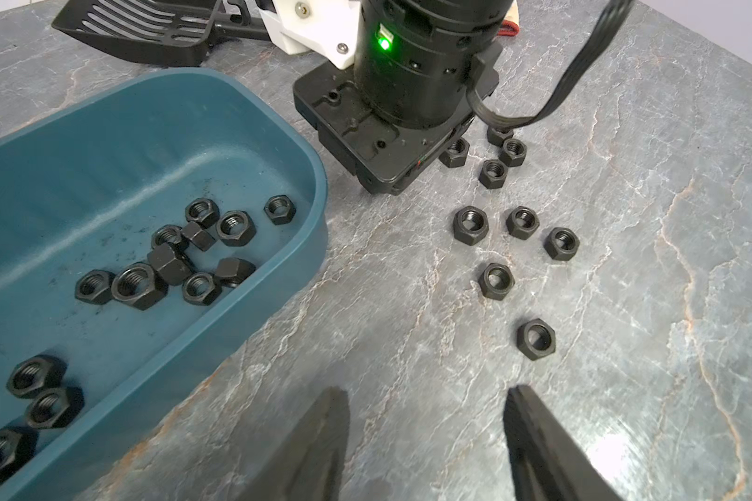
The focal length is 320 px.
What's the approach distance from the fingertips to the black slotted scoop?
[A] 315 mm
[B] 154 mm
-> A
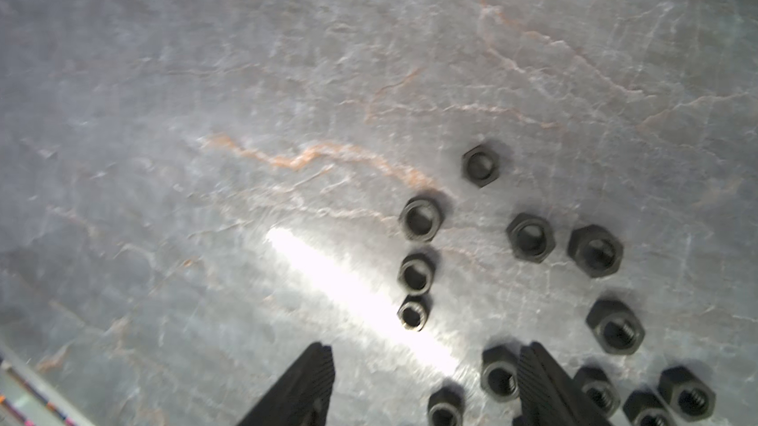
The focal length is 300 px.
What's the approach distance from the fingertips to the nut seen at <594, 246>?
[A] 73 mm
[B] 113 mm
-> A
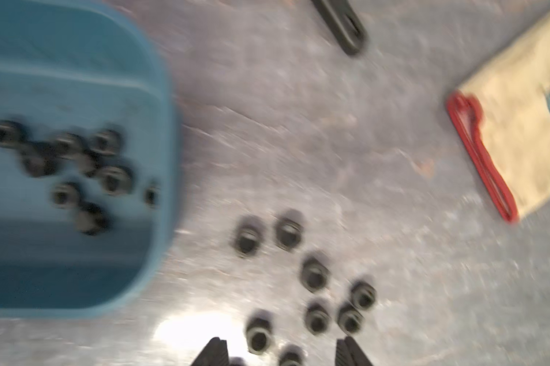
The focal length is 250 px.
What's the approach distance from the fingertips to the small black hexagonal metal nut seen at <315, 273>?
[A] 37 mm
[B] 64 mm
[C] 186 mm
[D] 109 mm
-> D
